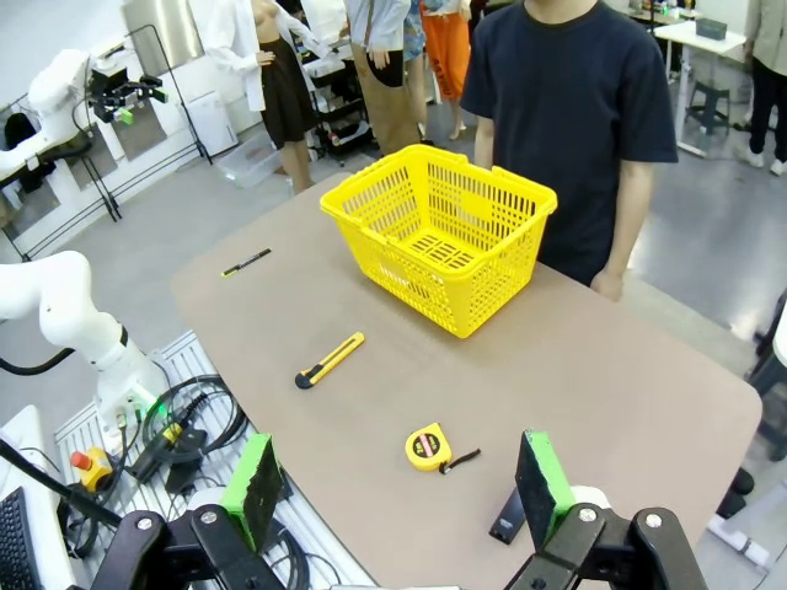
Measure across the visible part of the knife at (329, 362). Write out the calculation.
True size ≈ 14.5 cm
Edge pixels: (296, 386), (365, 337)
Size in the image = √((365 − 296)² + (386 − 337)²) = 85 px
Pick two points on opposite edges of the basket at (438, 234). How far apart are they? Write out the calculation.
True size ≈ 37.3 cm
Edge pixels: (362, 169), (529, 280)
Size in the image = √((529 − 362)² + (280 − 169)²) = 201 px
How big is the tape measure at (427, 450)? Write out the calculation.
True size ≈ 6.3 cm
Edge pixels: (419, 430), (437, 471)
Size in the image = √((437 − 419)² + (471 − 430)²) = 45 px
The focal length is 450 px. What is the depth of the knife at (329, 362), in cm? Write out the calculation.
Distance from the camera = focal length × true size / size in the image = 450 × 14.5 / 85 = 76.8 cm
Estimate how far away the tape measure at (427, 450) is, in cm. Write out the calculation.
Distance from the camera = focal length × true size / size in the image = 450 × 6.3 / 45 = 63.0 cm
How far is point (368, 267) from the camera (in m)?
0.845
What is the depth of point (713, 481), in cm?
48.0
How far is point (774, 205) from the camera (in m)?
2.142
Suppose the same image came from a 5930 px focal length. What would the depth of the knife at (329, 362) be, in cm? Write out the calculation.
Distance from the camera = focal length × true size / size in the image = 5930 × 14.5 / 85 = 1011.6 cm
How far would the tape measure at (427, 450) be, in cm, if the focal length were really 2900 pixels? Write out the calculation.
Distance from the camera = focal length × true size / size in the image = 2900 × 6.3 / 45 = 406.0 cm
